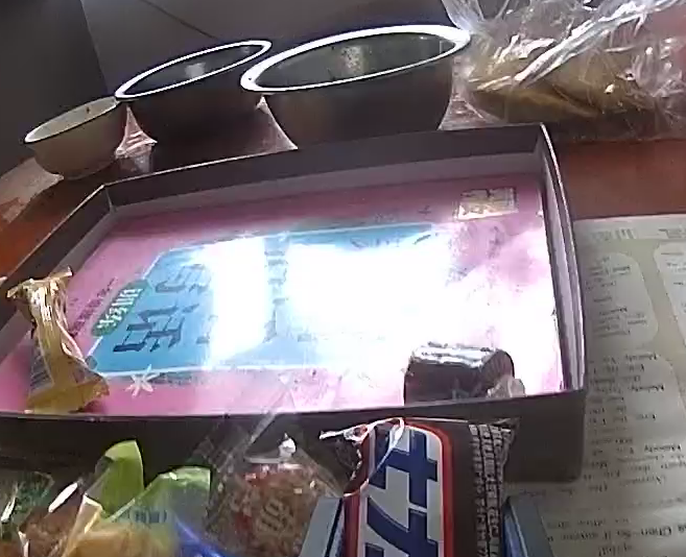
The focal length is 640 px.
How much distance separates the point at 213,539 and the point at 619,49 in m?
0.343

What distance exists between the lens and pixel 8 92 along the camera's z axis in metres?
1.099

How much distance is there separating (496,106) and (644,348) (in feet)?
0.865

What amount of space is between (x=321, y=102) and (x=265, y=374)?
8.54 inches

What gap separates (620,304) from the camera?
0.262 meters

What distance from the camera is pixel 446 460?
11.5 centimetres

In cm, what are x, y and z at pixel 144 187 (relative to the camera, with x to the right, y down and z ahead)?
(-13.9, -6.5, 43.2)

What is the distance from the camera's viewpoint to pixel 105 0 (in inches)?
53.34

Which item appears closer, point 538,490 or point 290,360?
point 538,490

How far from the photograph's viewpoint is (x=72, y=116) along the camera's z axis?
664 mm

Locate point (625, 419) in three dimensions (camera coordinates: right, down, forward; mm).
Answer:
(101, 50, 210)

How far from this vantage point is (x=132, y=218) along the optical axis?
44.0 cm

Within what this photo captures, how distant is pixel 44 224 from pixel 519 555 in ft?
1.786

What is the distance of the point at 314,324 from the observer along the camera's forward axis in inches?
11.23

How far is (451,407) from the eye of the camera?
182mm

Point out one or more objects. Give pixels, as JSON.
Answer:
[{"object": "clear plastic bag", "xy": [604, 29]}]

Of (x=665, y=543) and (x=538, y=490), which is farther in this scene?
(x=538, y=490)

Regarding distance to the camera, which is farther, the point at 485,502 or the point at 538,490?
the point at 538,490
